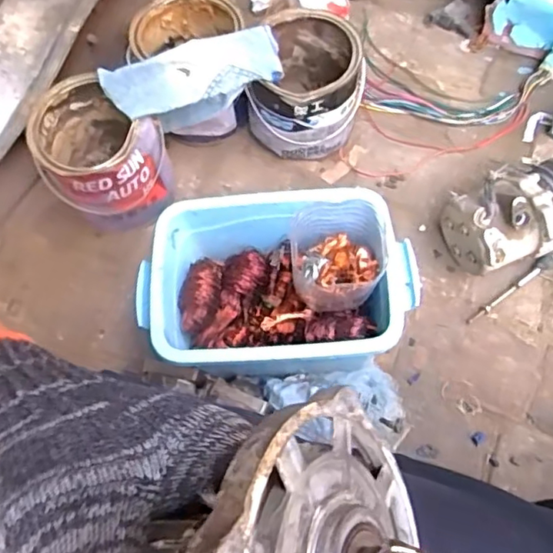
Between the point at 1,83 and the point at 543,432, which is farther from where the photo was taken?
the point at 1,83

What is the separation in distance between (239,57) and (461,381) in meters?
0.498

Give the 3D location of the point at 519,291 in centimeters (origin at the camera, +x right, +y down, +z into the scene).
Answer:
(31.3, 2.0, 73.8)

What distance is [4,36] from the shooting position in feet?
2.950

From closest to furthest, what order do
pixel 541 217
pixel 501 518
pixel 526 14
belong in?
pixel 501 518 → pixel 541 217 → pixel 526 14

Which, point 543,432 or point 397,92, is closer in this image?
point 543,432

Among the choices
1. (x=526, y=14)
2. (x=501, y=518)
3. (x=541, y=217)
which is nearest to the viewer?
(x=501, y=518)

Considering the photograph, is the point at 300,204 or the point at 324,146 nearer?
the point at 300,204

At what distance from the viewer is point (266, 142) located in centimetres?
84.0

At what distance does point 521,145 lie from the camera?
2.710 ft

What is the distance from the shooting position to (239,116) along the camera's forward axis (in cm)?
86.3

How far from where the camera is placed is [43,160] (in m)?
0.732

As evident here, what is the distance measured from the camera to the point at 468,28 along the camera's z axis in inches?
36.20

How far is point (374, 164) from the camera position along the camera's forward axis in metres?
0.854

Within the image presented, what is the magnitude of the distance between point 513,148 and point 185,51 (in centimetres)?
47.6

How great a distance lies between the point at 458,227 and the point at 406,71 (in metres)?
0.331

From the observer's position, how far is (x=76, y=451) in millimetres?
150

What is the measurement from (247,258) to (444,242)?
0.269 m

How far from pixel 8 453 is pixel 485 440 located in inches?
24.62

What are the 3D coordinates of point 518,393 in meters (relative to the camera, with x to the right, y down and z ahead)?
(0.290, 0.140, 0.687)

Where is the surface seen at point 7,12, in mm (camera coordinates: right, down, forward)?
(-413, -405, 901)

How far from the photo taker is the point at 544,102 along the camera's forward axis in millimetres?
848

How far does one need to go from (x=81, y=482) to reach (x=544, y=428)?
651mm
